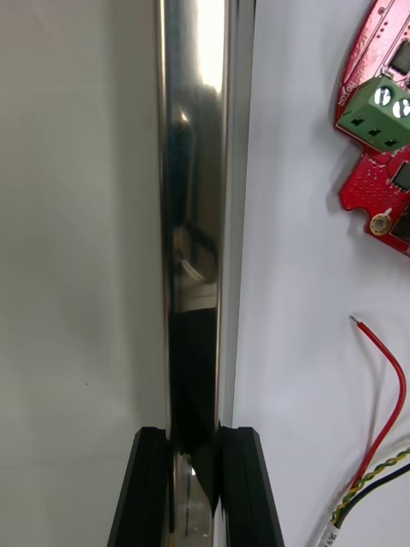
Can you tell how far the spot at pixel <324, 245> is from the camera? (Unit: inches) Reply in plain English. The spot at pixel <324, 245> appears at a camera distance of 3.7 inches.
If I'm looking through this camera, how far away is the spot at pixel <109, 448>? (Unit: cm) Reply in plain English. From where the picture was taken, the spot at pixel <109, 448> is about 11.2 centimeters away.
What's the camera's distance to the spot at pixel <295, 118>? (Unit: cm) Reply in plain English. The spot at pixel <295, 118> sits 8.2 centimeters from the camera.
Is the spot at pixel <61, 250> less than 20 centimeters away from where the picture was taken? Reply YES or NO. YES
